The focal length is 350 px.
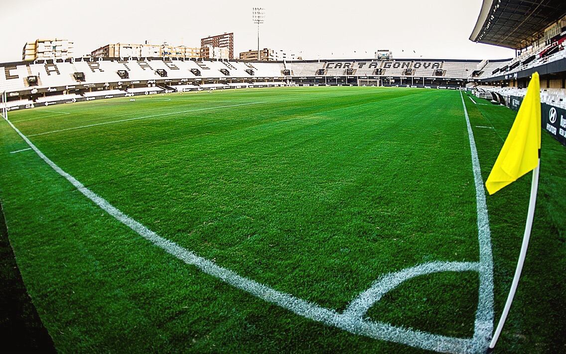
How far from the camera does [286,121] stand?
13.9 metres

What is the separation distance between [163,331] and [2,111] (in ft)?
122

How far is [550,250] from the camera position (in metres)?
3.56

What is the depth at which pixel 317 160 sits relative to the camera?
24.5 feet

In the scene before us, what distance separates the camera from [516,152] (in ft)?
7.29

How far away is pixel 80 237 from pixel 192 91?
197 feet

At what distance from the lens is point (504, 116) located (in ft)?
57.1

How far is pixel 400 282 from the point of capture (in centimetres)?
303

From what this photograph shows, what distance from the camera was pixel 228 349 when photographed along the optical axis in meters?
2.34

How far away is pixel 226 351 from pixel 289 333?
1.46 ft

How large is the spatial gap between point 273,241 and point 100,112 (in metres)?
21.7

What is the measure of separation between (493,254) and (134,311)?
10.8 ft

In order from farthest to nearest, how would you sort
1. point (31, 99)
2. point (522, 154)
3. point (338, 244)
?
point (31, 99) > point (338, 244) > point (522, 154)

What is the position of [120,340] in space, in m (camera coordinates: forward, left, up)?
(2.43, 1.11, -1.13)

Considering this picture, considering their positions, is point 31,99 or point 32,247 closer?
point 32,247

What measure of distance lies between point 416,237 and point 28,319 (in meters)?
3.59

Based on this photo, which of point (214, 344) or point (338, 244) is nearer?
point (214, 344)

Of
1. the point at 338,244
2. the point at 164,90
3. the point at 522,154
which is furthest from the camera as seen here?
the point at 164,90

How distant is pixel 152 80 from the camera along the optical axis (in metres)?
64.3

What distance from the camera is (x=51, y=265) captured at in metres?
3.44

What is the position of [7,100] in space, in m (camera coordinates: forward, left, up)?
(46.31, 36.04, 10.05)

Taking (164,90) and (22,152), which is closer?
(22,152)

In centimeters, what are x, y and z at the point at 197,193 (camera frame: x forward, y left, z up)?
(542, 131, -26)
